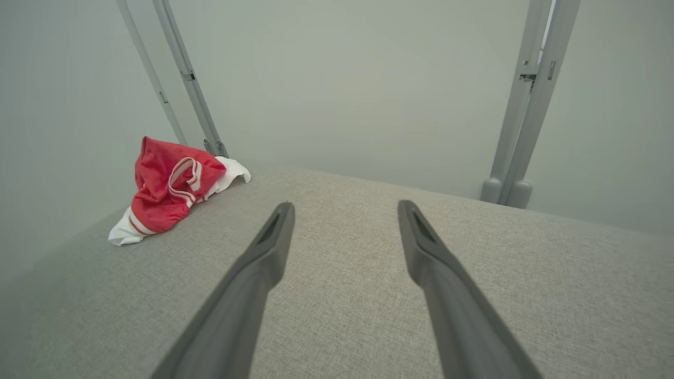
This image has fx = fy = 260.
(1) What's the depth to pixel (422, 33)? Answer in cm.
Solution: 50.3 centimeters
(2) Can you tell me which is farther away, pixel (92, 315) or pixel (551, 36)?
Solution: Pixel (551, 36)
(3) What's the as-the-crow-flies distance from pixel (245, 21) to pixel (422, 33)? Answer in cm.
Solution: 45.4 centimeters
